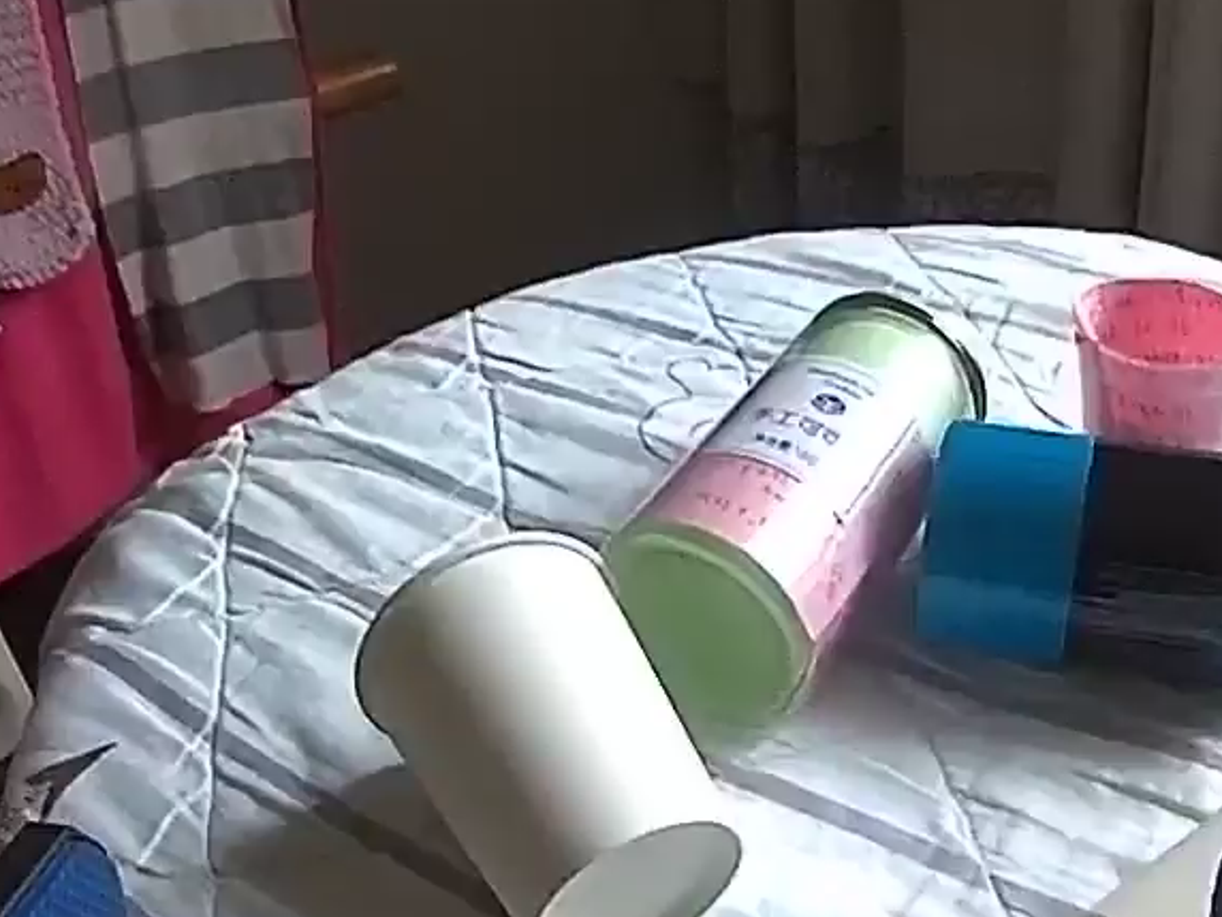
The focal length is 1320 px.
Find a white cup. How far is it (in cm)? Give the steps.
Position in the image: (503, 672)
Opposite edges: (436, 809), (664, 692)
Size in pixels = √((664 - 436)² + (809 - 692)²) = 256 px
Actual size ≈ 6.0 cm
Depth = focal length × actual size / size in pixels = 1320 × 6.0 / 256 = 30.9 cm
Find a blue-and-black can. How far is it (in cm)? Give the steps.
Position in the image: (1062, 546)
Opposite edges: (1110, 664), (1141, 446)
Size in pixels = √((1141 - 1110)² + (664 - 446)²) = 220 px
Actual size ≈ 6.0 cm
Depth = focal length × actual size / size in pixels = 1320 × 6.0 / 220 = 36.0 cm
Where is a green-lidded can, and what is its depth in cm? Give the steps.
Position in the image: (753, 546)
Opposite edges: (714, 429), (873, 575)
Size in pixels = √((873 - 714)² + (575 - 429)²) = 216 px
Actual size ≈ 5.9 cm
Depth = focal length × actual size / size in pixels = 1320 × 5.9 / 216 = 36.1 cm
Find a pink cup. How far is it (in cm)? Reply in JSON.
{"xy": [1169, 353], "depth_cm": 40.9}
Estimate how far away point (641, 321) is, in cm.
55.4
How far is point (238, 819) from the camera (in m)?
0.34
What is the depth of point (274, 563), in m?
0.43
